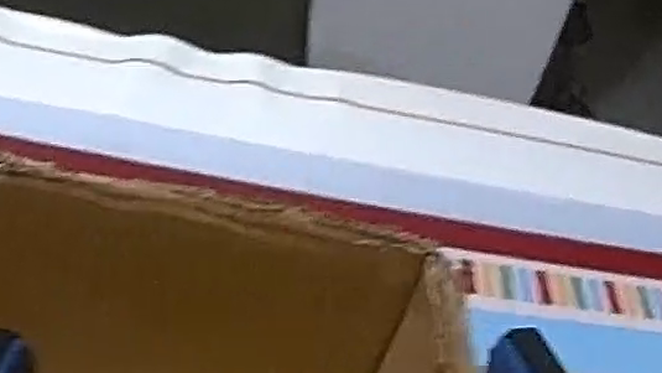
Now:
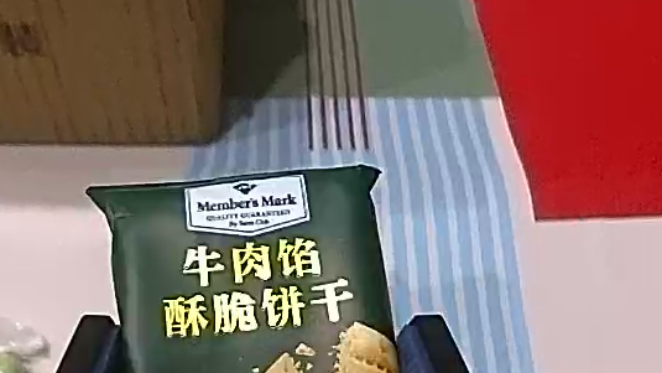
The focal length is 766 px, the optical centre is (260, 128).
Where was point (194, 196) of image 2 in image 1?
out of view
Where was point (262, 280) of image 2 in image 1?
out of view
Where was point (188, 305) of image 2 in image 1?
out of view
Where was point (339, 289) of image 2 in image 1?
out of view
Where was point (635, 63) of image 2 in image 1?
out of view
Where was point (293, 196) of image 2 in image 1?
out of view
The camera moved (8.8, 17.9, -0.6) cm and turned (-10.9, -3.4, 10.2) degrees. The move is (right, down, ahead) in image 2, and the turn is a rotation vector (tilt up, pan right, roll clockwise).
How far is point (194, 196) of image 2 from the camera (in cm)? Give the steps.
Match in image 1: out of view, so can't triangulate
Depth by eye ≈ 12.8 cm
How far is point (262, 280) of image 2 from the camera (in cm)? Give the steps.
Match in image 1: out of view, so can't triangulate
Depth by eye ≈ 12.0 cm
